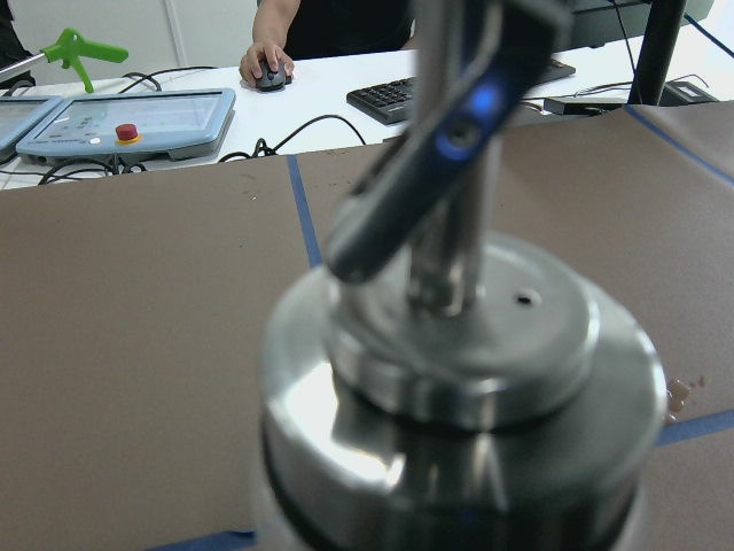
Input: For the surface at (262,87) and the surface at (171,532), whose distance to the camera is larger?
Output: The surface at (262,87).
Input: Which is the far one, the surface at (159,344) or the surface at (267,379)?
Output: The surface at (159,344).
Input: Now determine: the surface at (187,78) or the surface at (371,505), which is farther from the camera?
Output: The surface at (187,78).
Input: In this picture, how far from the camera is the surface at (44,123)? Give it in centimetres.
Output: Around 84.4 centimetres.
